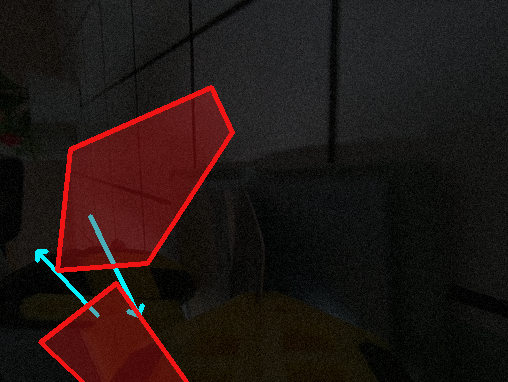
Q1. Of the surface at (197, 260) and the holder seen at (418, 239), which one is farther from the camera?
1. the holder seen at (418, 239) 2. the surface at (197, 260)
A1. 2. the surface at (197, 260)

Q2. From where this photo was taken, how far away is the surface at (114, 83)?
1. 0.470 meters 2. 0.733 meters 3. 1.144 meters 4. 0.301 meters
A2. 4. 0.301 meters

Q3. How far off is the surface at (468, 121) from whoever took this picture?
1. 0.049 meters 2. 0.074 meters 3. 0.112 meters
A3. 2. 0.074 meters

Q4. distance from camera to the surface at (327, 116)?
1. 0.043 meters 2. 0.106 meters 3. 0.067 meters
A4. 2. 0.106 meters

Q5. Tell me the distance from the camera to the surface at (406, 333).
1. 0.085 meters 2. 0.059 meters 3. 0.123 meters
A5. 1. 0.085 meters

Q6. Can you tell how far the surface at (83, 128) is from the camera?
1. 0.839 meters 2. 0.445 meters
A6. 2. 0.445 meters

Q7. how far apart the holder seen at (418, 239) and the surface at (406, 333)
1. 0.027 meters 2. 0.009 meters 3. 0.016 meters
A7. 1. 0.027 meters

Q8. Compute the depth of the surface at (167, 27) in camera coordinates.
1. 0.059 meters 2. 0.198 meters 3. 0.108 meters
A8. 2. 0.198 meters

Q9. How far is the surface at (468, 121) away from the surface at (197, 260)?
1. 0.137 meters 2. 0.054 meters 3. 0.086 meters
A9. 1. 0.137 meters

